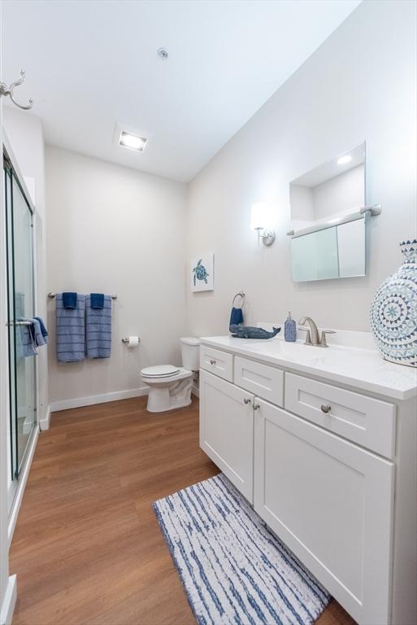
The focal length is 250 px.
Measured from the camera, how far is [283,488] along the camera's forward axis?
1021 mm

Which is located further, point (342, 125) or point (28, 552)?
point (342, 125)

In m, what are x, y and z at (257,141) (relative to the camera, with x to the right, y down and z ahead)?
(0.39, -1.36, 1.98)

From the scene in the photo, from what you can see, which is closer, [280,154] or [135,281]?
[280,154]

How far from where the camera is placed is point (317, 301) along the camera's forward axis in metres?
1.52

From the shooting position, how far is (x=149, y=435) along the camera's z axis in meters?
2.04

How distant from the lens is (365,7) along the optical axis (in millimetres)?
1255

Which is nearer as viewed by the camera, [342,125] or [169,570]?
[169,570]

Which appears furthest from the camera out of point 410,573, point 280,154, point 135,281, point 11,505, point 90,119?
point 135,281

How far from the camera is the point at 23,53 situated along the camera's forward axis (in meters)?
1.56

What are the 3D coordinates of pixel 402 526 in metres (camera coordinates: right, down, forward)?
(0.54, 0.60, 0.69)

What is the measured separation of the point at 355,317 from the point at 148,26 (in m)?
1.99

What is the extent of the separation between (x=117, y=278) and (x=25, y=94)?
158cm

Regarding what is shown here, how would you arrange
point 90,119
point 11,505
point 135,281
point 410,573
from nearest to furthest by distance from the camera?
point 410,573 < point 11,505 < point 90,119 < point 135,281

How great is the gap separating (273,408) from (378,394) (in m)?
0.45

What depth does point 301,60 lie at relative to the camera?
5.17ft

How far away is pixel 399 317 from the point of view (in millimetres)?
933

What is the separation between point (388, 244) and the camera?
1.18 meters

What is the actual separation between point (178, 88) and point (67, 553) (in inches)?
109

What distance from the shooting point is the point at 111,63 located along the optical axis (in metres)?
1.63

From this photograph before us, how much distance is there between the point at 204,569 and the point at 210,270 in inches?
85.5

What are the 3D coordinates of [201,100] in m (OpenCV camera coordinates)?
(-0.06, -1.61, 1.89)

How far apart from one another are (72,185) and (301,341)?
263cm
